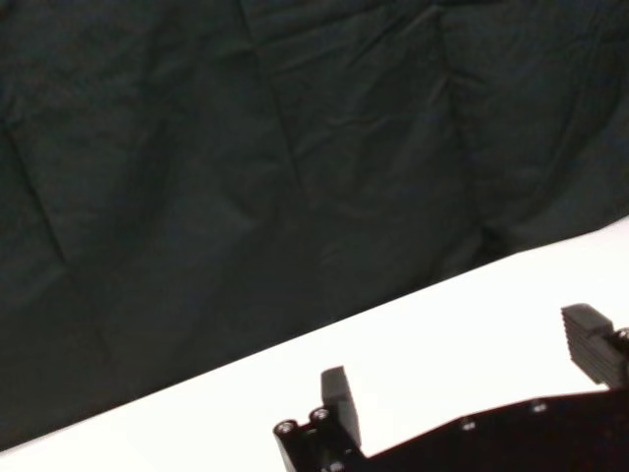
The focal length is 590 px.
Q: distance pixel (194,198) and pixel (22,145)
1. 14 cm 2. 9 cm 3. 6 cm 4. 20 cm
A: 1.
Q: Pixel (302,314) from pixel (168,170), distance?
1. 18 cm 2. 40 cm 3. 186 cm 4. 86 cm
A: 1.
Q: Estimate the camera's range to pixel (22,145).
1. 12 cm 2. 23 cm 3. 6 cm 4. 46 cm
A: 4.
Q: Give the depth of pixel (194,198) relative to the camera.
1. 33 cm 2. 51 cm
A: 2.
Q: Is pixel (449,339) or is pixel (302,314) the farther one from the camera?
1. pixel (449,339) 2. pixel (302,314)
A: 2.
